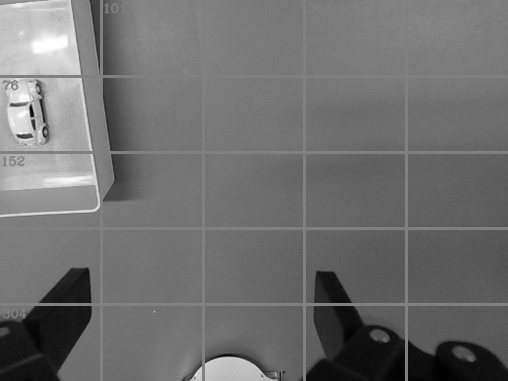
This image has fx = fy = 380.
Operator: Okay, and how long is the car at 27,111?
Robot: Approximately 10.3 cm.
